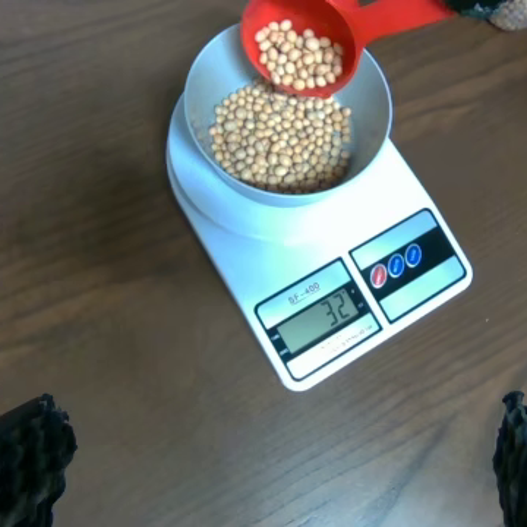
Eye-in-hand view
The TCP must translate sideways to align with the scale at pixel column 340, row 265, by 3.5cm to the right.
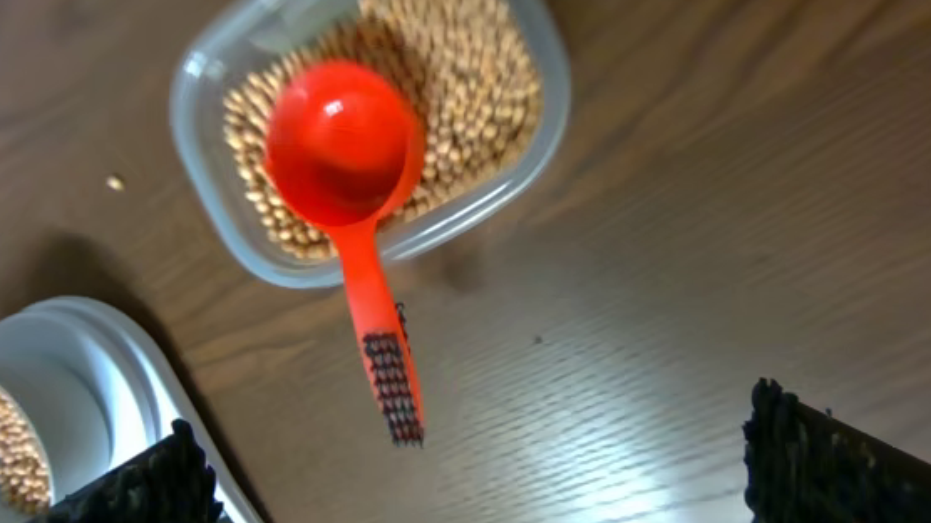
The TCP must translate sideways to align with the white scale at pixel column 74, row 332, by 22.9cm to the left.
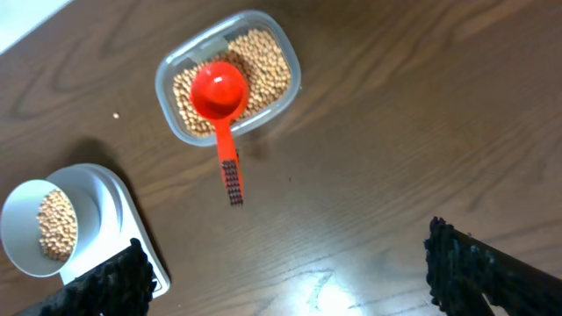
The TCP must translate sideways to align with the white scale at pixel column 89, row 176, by 25.9cm to the left.
